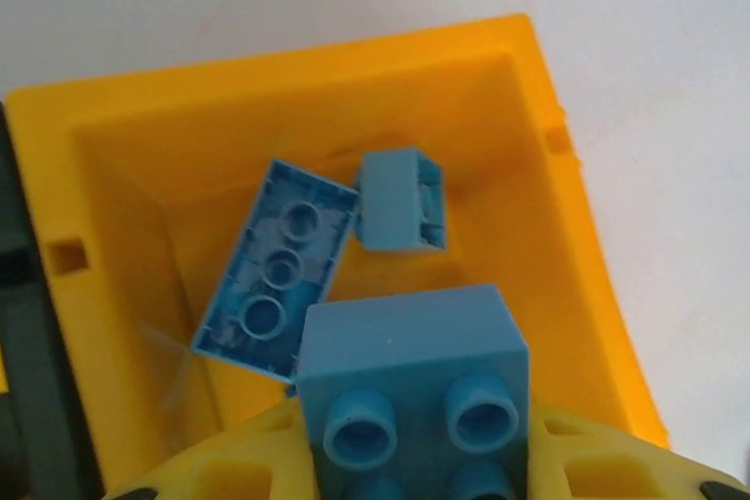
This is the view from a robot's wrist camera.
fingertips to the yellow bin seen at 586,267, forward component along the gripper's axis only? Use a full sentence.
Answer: For the fingertips to be even with the yellow bin seen at 586,267, the arm must advance 4.6 centimeters.
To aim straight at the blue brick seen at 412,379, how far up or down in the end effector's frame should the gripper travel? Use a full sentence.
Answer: The end-effector-frame vertical offset from the gripper line to the blue brick seen at 412,379 comes out to 2.5 centimeters up.
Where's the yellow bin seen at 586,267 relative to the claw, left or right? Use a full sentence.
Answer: With the gripper as reference, the yellow bin seen at 586,267 sits to the right.
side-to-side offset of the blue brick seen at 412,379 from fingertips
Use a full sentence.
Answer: The horizontal offset in the image from the tool tip to the blue brick seen at 412,379 is 0.2 centimeters left.
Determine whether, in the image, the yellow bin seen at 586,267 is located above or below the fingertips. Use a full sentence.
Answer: The yellow bin seen at 586,267 appears above the fingertips in the image.
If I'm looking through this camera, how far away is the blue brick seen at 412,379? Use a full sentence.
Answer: The blue brick seen at 412,379 lies at roughly 7.0 centimeters from the camera.
